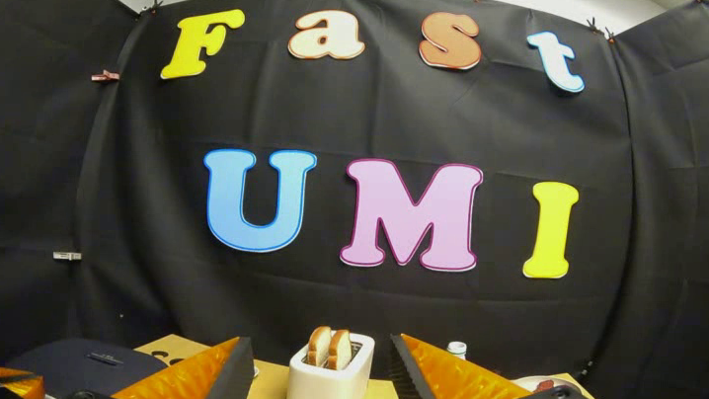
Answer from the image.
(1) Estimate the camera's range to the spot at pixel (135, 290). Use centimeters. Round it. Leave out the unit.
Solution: 77
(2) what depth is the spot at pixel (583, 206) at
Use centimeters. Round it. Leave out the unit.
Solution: 80
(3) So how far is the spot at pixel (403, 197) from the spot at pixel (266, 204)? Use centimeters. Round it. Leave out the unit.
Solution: 37
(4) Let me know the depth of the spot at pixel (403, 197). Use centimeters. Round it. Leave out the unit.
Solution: 83
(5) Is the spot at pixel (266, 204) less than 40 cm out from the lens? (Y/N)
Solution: N
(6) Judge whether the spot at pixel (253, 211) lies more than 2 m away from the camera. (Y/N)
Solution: N
